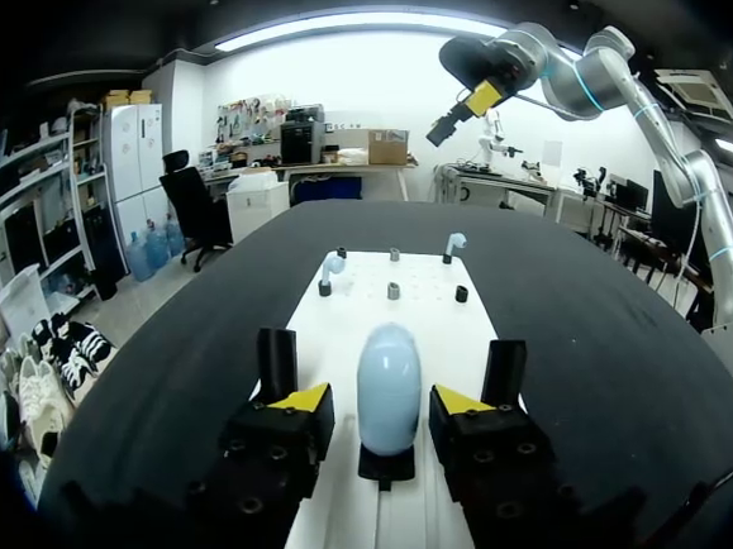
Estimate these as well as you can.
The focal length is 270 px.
Prompt: What's the additional depth of pixel 260,128 compared with the case at 390,391 (cm)?
Response: ~266.7 cm.

Prompt: Depth to pixel 536,362, please. (Unit: cm)
Response: ~16.2 cm.

Prompt: Range to pixel 450,356 (cm)?
Response: ~16.5 cm.

Prompt: What is the distance between the camera and pixel 332,323 (cm)?
Response: ~19.9 cm.

Prompt: Pixel 185,166 — depth (cm)?
Response: ~164.8 cm.

Prompt: I'd like the distance from the camera to pixel 296,182. (Unit: cm)
Response: ~267.1 cm.

Prompt: From this vantage point, how far off is pixel 165,321 (cm)?
Response: ~20.9 cm.

